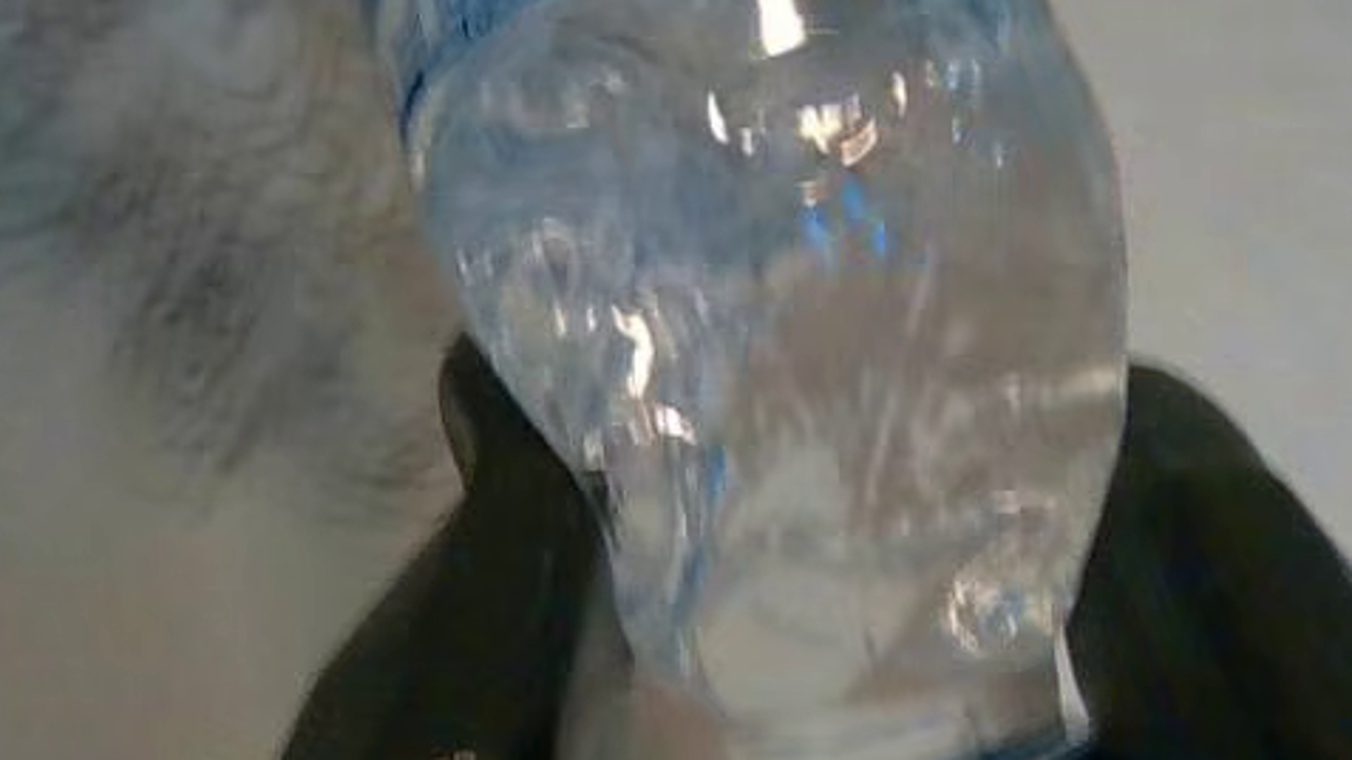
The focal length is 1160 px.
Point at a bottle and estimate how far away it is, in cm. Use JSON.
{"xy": [758, 140], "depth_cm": 8.2}
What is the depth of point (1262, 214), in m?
0.545
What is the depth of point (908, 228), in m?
0.080
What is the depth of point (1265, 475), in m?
0.078
